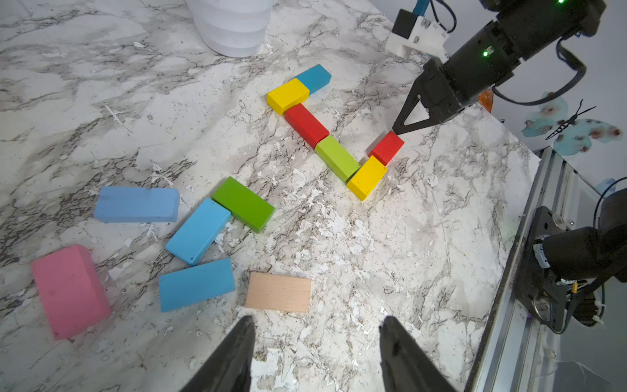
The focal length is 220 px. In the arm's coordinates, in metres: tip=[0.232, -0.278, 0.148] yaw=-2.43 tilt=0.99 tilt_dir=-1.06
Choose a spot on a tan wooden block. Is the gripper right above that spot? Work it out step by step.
Tan wooden block: pixel (278, 291)
Going straight down, the gripper lands at: (275, 324)
Offset right in the picture: about -0.002 m
Offset up in the picture: about 0.025 m
Picture right, in the arm's axes = (cos(yaw), sin(yaw)) = (cos(-2.43), sin(-2.43)) = (-0.757, -0.653)
Picture up, in the arm's axes = (-sin(yaw), cos(yaw)) = (0.653, -0.757)
Move = offset right * picture right + offset up * picture up = -0.002 * (-0.757, -0.653) + 0.025 * (0.653, -0.757) = (0.018, -0.018) m
Goal = tip + move = (0.232, -0.278) + (0.018, -0.018) = (0.250, -0.296) m
Distance to move = sqrt(0.018^2 + (-0.018)^2) = 0.025 m
Lined up (within 0.02 m)? 0.025 >= 0.02, so no
